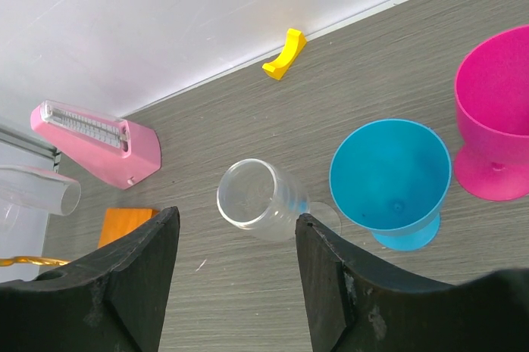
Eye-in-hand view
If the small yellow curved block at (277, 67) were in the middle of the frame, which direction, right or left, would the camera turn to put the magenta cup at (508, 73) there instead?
Right.

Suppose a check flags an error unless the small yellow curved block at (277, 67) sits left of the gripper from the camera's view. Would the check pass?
No.

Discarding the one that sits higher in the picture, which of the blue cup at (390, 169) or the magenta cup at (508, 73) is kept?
The blue cup.

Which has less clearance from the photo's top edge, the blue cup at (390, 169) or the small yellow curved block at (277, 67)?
The small yellow curved block.

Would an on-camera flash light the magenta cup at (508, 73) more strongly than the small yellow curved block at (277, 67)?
Yes.

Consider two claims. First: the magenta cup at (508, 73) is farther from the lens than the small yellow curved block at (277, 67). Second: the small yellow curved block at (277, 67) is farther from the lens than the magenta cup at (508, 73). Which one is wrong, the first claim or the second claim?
The first claim.

